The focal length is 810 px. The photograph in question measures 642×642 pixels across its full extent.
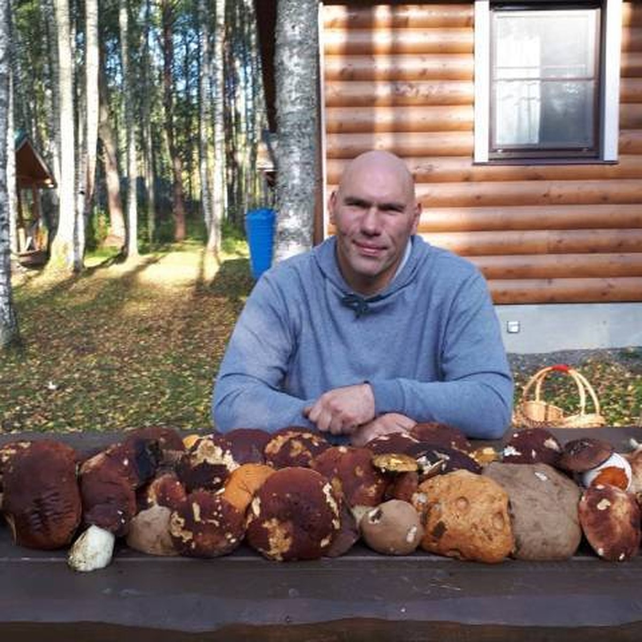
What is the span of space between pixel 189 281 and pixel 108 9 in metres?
20.5

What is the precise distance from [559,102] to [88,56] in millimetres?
13780

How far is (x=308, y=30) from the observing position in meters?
7.23

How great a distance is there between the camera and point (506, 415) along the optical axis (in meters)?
2.40

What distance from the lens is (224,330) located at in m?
11.8

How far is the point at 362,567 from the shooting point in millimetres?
1357

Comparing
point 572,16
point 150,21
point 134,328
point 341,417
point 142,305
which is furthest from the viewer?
point 150,21

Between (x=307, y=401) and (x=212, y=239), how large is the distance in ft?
74.9

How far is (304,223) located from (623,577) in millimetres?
6485

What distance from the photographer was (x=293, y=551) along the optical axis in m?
1.35

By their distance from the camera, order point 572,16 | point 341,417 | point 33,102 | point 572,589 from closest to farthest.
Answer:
point 572,589, point 341,417, point 572,16, point 33,102

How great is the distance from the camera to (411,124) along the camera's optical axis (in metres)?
8.13

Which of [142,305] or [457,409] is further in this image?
[142,305]

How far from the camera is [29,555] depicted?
1.44 meters

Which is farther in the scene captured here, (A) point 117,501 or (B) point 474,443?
(B) point 474,443

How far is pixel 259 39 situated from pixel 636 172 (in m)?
5.20

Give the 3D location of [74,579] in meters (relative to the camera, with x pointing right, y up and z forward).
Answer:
(-0.41, -0.42, 1.33)

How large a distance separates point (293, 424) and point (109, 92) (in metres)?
38.8

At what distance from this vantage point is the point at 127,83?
990 inches

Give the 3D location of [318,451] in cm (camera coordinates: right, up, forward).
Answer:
(0, -25, 158)

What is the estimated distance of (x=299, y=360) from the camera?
2.68 metres

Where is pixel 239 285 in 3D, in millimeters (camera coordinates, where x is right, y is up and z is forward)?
(-1730, 754, 17188)

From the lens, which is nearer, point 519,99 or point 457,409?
point 457,409
